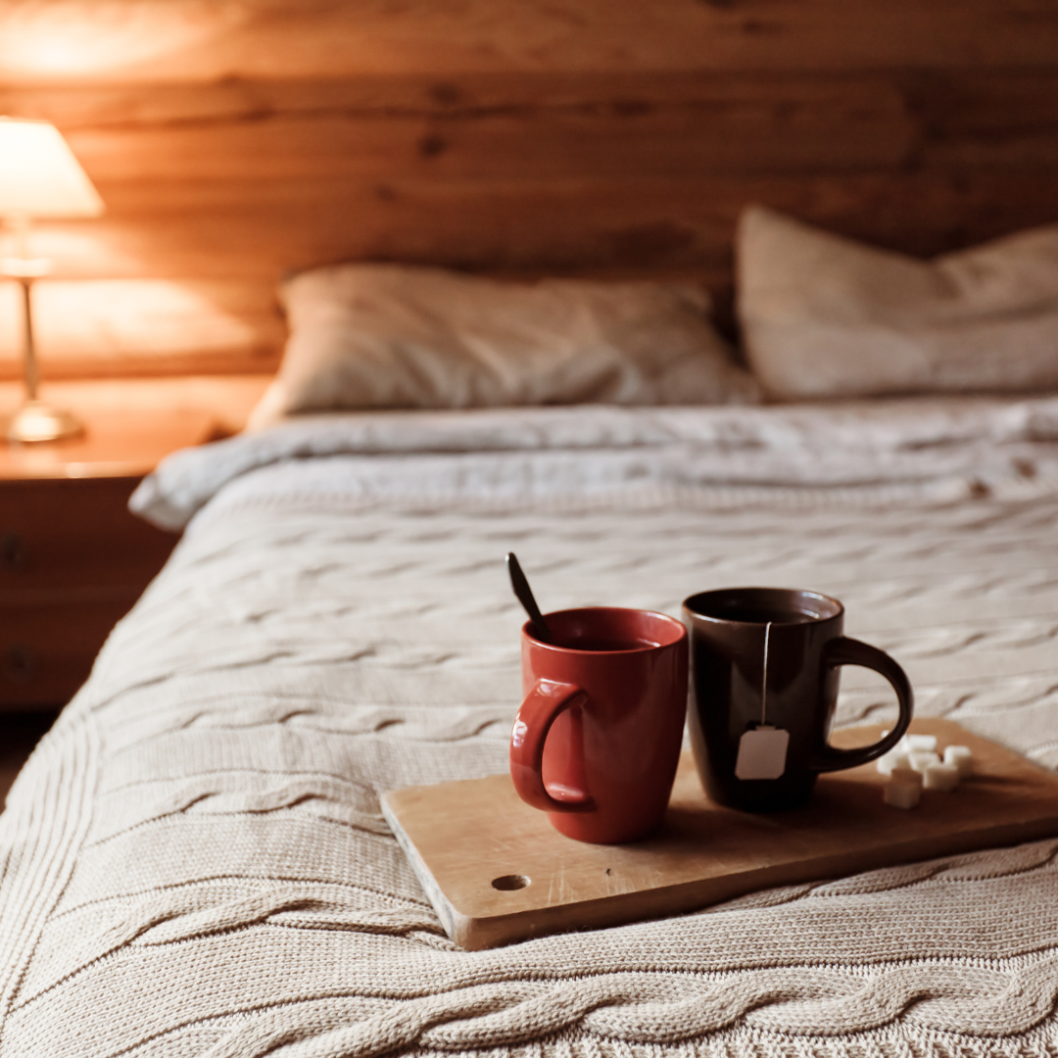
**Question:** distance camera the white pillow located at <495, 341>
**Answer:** Roughly 7.5 feet.

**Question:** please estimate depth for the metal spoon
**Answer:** 2.8 feet, roughly.

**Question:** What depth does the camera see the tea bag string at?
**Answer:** It's about 2.8 feet away.

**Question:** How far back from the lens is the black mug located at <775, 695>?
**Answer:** Looks like 2.8 feet.

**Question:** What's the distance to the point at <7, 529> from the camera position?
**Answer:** Somewhere near 7.3 feet.

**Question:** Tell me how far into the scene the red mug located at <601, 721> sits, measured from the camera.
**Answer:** 2.7 feet.

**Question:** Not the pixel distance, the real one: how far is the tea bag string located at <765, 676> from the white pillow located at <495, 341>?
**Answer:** It's about 4.9 feet.

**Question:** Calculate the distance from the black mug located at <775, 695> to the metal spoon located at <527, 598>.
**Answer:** roughly 0.4 feet

